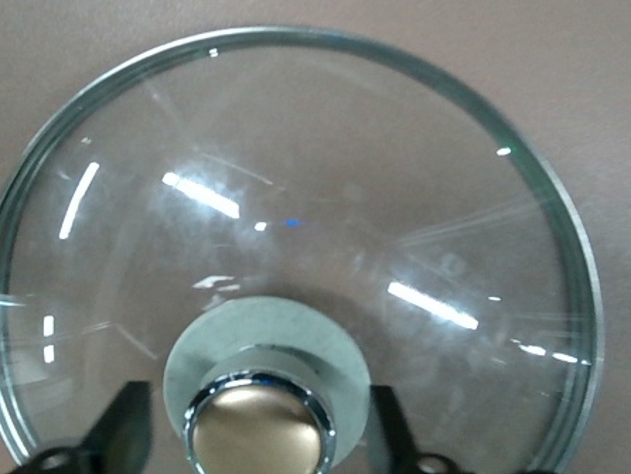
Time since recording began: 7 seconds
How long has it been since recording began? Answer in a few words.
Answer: 7 seconds
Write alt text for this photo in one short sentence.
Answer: A round glass lid with a gold-topped knob rests on a brown surface, with dark gripper fingers at the bottom edge.
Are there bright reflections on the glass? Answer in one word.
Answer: Yes
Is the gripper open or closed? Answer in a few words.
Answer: It is open.
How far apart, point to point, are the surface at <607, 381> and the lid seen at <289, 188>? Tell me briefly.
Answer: Roughly 146 mm.
